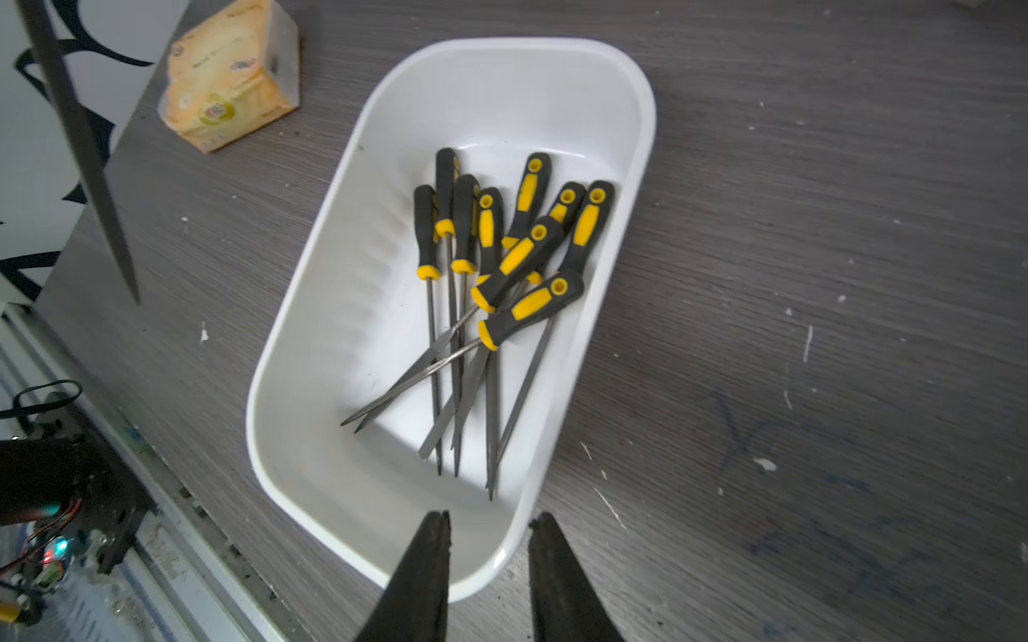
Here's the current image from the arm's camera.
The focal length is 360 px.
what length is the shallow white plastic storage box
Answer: 243 mm
